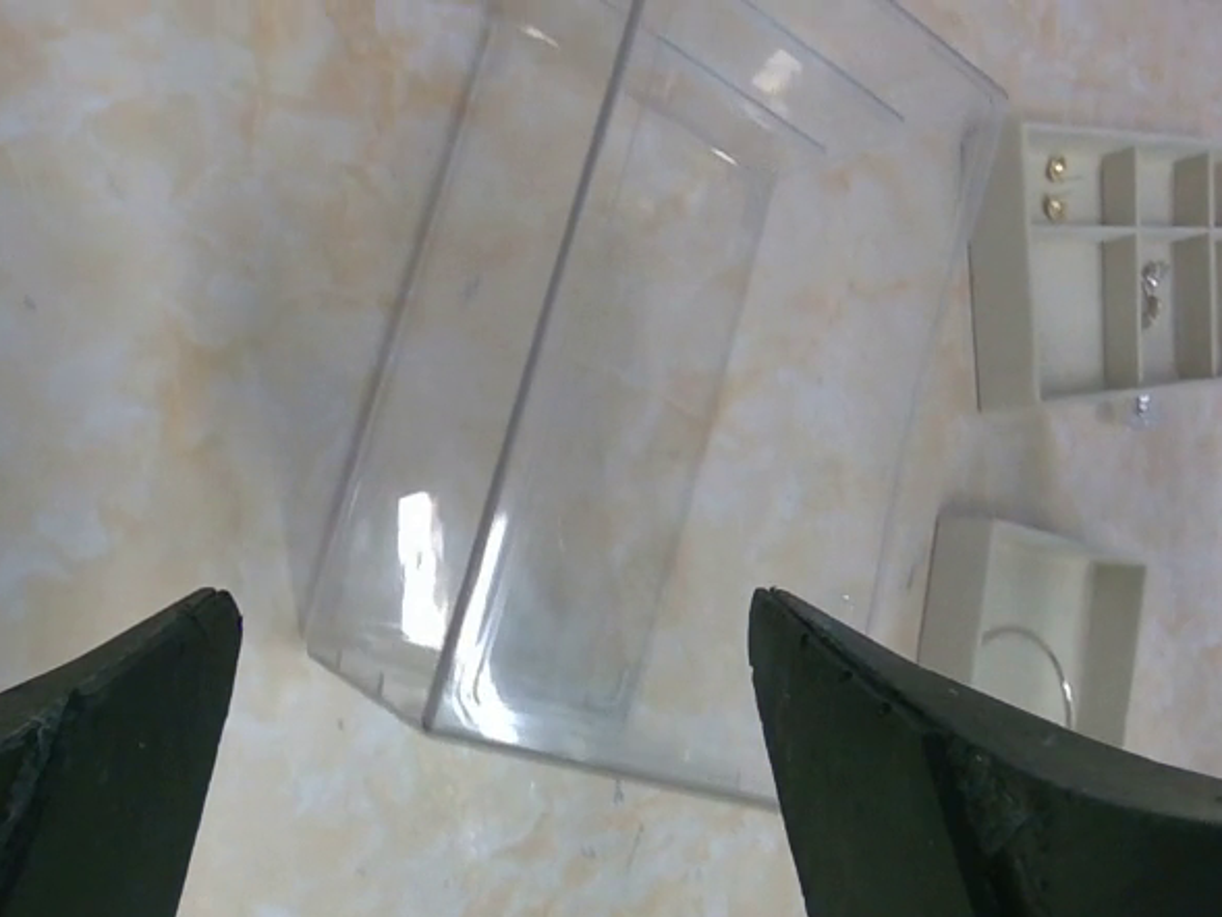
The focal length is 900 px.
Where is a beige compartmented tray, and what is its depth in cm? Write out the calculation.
Location: (1106, 202)
Opposite edges: (1115, 131), (1122, 390)
Size in the image = sqrt((1122 - 1115)^2 + (390 - 131)^2) = 259 px
Physical size: about 13.4 cm
Distance from the camera = focal length * physical size / size in the image = 900 * 13.4 / 259 = 46.6 cm
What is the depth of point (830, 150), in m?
0.391
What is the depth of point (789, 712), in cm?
12.8
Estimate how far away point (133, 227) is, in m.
0.265
